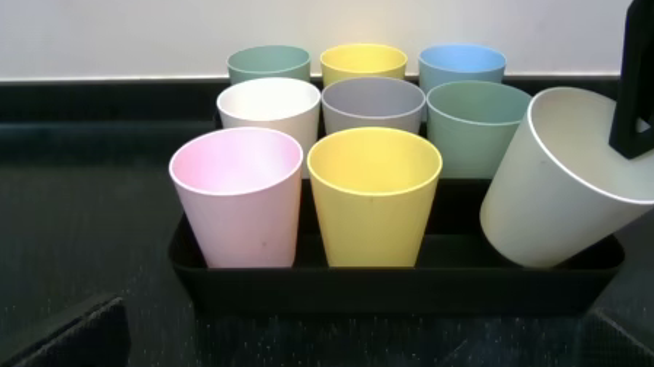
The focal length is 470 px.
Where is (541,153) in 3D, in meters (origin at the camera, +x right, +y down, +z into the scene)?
(0.103, -0.014, 0.227)

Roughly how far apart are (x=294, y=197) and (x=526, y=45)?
319mm

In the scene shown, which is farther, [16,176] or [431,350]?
[16,176]

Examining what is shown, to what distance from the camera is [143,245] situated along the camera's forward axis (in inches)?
13.60

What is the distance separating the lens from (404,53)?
16.64 inches

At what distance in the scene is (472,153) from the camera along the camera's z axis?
0.323 meters

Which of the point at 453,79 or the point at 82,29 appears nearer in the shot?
the point at 453,79

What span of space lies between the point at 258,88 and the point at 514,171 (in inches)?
8.15

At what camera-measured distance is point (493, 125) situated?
30.6 cm

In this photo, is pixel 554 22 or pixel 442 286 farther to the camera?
pixel 554 22

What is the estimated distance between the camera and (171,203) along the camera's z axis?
0.388 meters

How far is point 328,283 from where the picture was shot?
10.39 inches

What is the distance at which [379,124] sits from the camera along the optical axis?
1.046ft

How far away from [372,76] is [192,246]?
19.3 centimetres

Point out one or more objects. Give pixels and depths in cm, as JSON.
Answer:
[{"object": "smooth tapered cup", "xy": [568, 188], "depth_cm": 22.2}, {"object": "tray", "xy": [380, 284], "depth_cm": 26.3}]

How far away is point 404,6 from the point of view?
0.445m

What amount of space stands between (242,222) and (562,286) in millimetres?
179

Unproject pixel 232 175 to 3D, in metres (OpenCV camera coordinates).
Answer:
(-0.060, -0.005, 0.300)
